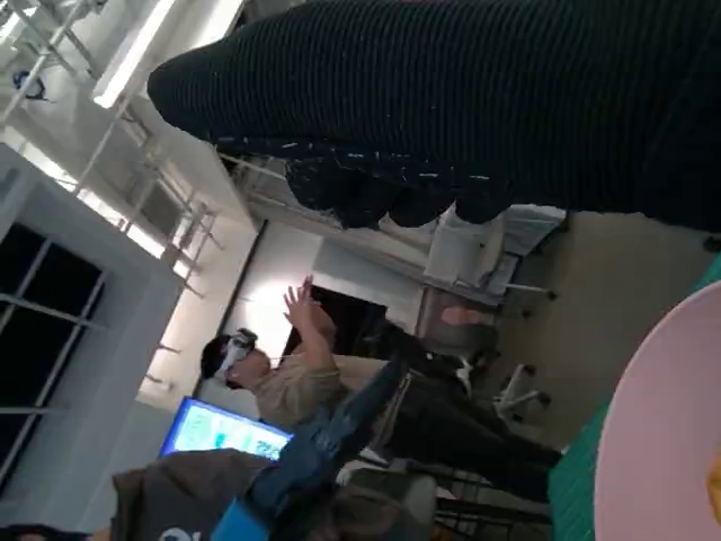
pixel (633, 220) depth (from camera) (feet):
7.3
